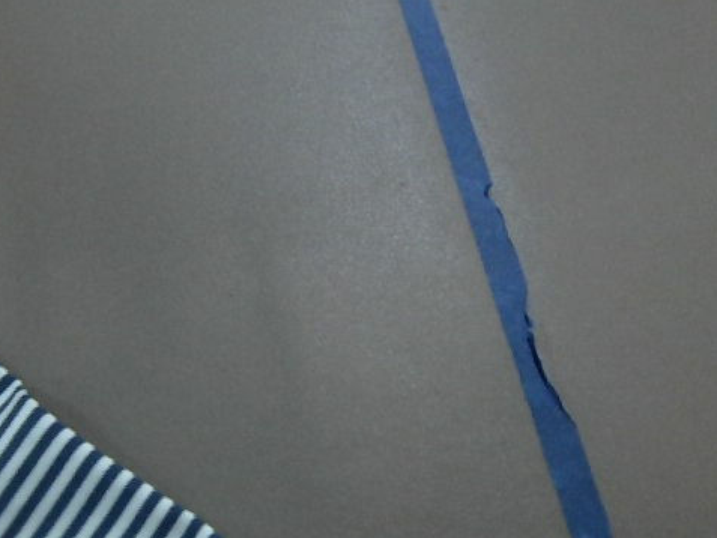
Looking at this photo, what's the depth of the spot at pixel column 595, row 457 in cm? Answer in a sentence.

I'd say 17.5 centimetres.

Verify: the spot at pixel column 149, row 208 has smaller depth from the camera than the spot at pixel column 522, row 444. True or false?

False.

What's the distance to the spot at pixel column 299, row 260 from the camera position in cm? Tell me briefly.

19.8 centimetres from the camera.

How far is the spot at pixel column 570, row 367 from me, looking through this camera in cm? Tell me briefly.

Depth: 18.4 centimetres.

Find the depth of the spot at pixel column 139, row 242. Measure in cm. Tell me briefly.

Roughly 20.1 centimetres.

